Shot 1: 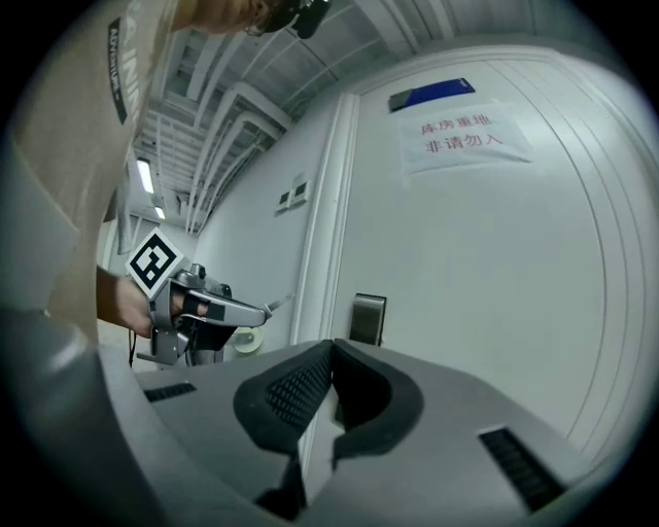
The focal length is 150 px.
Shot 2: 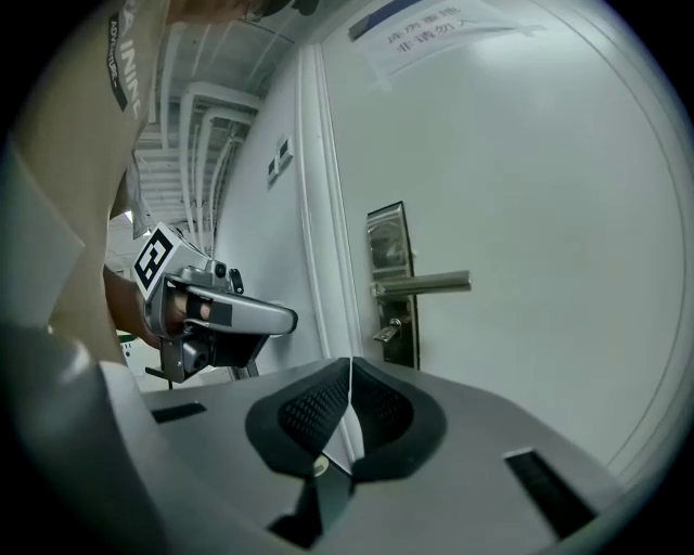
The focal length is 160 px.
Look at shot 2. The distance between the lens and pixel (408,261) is 24 cm.
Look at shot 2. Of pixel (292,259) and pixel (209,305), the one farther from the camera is pixel (292,259).
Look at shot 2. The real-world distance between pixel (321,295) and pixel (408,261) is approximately 21 cm.
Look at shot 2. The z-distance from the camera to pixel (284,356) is 66 cm.
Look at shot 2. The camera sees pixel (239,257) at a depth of 111 cm.
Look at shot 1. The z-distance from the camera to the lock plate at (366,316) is 31 cm.
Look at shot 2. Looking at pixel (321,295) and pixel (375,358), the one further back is pixel (321,295).
